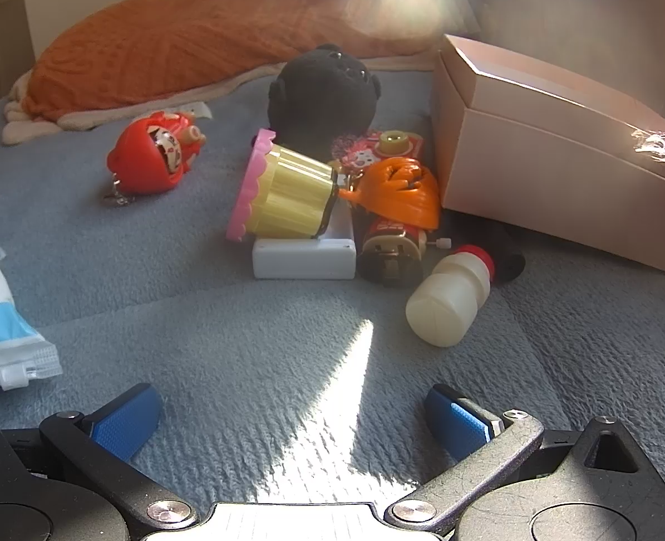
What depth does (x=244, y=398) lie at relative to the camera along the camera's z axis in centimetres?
14.1

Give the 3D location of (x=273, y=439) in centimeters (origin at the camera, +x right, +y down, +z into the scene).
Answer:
(-1.9, 5.6, 12.8)

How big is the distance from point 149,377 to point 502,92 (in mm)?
186

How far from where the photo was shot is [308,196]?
184 mm

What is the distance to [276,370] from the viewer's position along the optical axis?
0.151m

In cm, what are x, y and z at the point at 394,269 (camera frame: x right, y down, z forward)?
(2.8, -0.1, 18.6)

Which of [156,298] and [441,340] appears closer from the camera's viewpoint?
[441,340]

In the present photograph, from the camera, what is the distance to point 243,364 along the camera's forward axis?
0.152 m

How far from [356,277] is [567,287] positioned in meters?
0.108

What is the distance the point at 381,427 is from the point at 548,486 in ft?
0.247

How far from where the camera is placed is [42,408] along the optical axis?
0.417 feet

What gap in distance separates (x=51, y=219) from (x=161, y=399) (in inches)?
6.99

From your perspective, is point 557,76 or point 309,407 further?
point 557,76

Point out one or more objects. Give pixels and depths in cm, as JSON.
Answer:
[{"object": "grey blanket", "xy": [234, 356], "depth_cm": 15.5}]

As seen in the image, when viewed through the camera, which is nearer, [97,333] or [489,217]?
[97,333]

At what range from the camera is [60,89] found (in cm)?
40.7

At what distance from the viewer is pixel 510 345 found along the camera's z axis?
16.0cm

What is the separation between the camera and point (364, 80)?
24.7 centimetres
